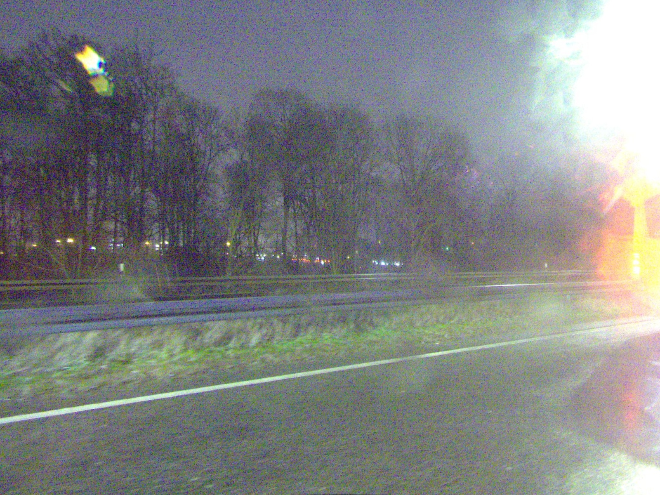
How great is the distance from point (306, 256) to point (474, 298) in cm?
1587

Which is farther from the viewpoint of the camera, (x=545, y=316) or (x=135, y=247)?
(x=135, y=247)

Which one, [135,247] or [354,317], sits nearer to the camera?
[354,317]

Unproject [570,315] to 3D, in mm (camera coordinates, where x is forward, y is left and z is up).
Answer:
(8856, -5370, -1455)

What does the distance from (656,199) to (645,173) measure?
0.53 meters

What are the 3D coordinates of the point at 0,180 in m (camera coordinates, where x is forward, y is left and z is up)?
(32.48, 25.39, 4.95)

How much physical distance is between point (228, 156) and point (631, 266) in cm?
1822

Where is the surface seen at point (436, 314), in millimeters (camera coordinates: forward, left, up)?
(7832, -2073, -1265)

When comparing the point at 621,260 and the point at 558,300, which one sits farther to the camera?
the point at 558,300

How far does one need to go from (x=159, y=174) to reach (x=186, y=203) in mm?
11142

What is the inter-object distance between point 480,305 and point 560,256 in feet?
97.6

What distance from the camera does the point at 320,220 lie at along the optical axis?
23.4m

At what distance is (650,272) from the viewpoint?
6.97m

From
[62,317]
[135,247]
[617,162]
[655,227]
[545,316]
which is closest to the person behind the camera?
[617,162]

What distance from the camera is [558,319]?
8.38m

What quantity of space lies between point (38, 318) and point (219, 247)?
18892 millimetres

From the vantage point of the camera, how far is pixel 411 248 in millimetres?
25578

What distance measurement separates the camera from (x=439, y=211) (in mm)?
24817

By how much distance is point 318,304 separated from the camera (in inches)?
261

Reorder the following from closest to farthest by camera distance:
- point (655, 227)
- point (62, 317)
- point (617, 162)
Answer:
point (617, 162)
point (62, 317)
point (655, 227)

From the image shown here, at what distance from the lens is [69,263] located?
734 inches

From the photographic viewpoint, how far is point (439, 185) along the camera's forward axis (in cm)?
2450

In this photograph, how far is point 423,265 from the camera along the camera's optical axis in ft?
84.3
